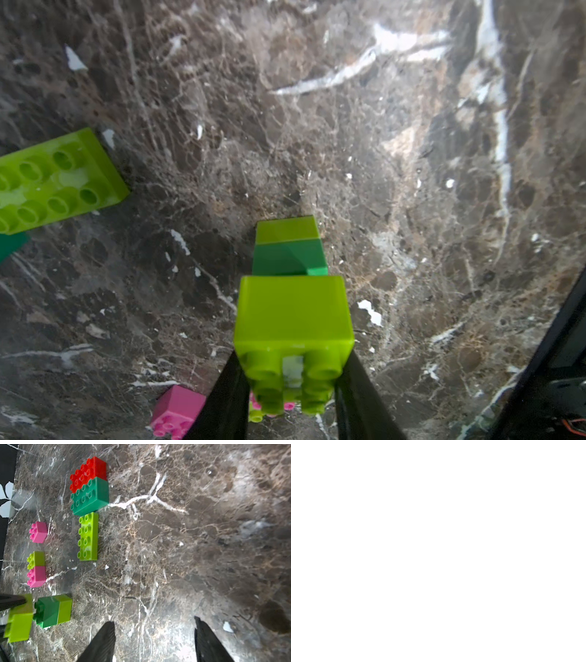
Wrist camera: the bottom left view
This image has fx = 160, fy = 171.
**Question:** Measure the gap from the fingertips to the pink brick seen at (39, 531).
**Answer:** 35.1 centimeters

**Question:** How far does the arm still need to advance before the fingertips are even with the dark green brick seen at (90, 497)?
**Answer:** 14.6 centimeters

**Question:** how far the red brick seen at (89, 471) from gripper fingers
**Answer:** 20.0 centimeters

**Question:** how far left right up down to get on the dark green brick seen at (90, 497)
**Answer:** 8.4 centimeters left, 3.6 centimeters up

**Question:** Please find the distance between the long lime brick seen at (88, 536) and the gripper's fingertips.
**Answer:** 16.9 centimeters

